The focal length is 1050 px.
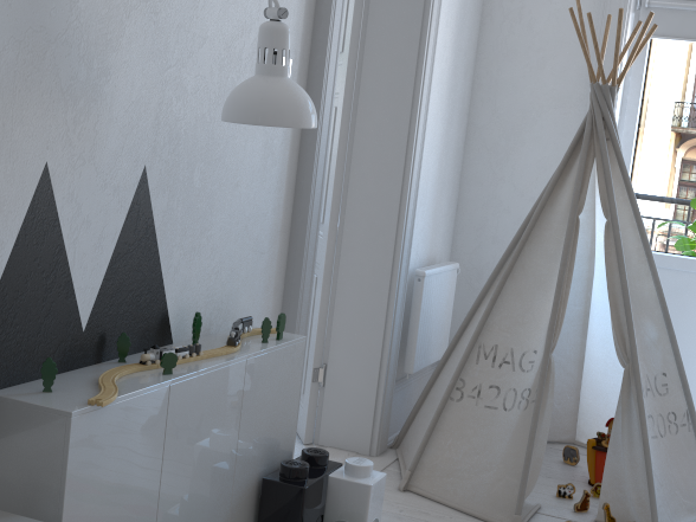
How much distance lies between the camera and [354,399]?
3856 millimetres

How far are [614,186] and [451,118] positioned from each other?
0.88 m

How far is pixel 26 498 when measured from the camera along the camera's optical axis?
74.6 inches

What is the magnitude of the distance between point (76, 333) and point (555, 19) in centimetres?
282

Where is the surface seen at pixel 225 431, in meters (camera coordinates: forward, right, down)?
(2.40, -0.27, 0.38)

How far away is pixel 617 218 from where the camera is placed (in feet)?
11.4

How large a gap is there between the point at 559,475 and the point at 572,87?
158 cm

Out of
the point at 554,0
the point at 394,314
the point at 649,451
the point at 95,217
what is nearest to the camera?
the point at 95,217

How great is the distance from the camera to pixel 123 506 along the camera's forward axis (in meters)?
2.05

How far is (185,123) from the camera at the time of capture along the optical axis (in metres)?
2.38

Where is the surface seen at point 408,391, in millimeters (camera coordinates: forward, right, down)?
(4191, 245, 520)

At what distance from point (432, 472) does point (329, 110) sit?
1293 millimetres

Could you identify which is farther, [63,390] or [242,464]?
[242,464]

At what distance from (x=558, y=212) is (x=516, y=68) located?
100 centimetres

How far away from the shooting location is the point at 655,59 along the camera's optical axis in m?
4.28

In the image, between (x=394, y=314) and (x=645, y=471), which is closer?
(x=645, y=471)

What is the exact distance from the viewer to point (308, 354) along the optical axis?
4.00 m

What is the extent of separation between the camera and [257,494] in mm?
2613

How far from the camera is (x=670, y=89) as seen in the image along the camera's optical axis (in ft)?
14.0

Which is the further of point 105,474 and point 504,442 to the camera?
point 504,442

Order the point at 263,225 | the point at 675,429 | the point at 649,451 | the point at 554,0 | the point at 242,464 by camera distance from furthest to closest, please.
the point at 554,0 → the point at 675,429 → the point at 649,451 → the point at 263,225 → the point at 242,464

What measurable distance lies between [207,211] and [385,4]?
1492 mm

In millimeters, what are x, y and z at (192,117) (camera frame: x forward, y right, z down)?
(2400, -349, -323)
